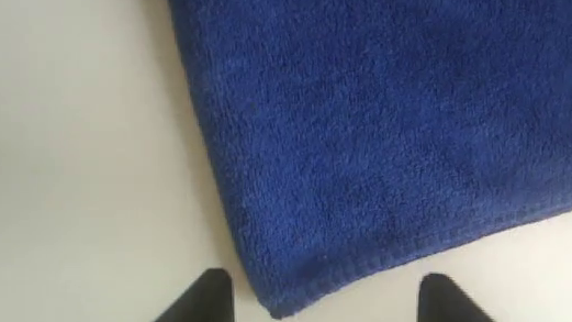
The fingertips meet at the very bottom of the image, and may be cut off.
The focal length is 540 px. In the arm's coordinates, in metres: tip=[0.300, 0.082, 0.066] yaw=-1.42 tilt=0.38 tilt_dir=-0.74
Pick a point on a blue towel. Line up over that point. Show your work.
Blue towel: at (411, 92)
Going straight down, the gripper lands at: (271, 249)
Gap right in the picture ≈ 0.045 m
Gap up in the picture ≈ 0.050 m
Picture right, in the arm's axes = (cos(yaw), sin(yaw)) = (cos(-1.42), sin(-1.42)) = (0.150, -0.989)
Picture up, in the arm's axes = (-sin(yaw), cos(yaw)) = (0.989, 0.150)
Move = gap right × picture right + gap up × picture up = 0.045 × (0.150, -0.989) + 0.050 × (0.989, 0.150) = (0.056, -0.037) m
New position = tip + move = (0.300, 0.082) + (0.056, -0.037) = (0.356, 0.045) m
Length of the move = √(0.056² + (-0.037)²) = 0.067 m
Lined up before moving (within 0.02 m)? 0.067 ≥ 0.02, so no
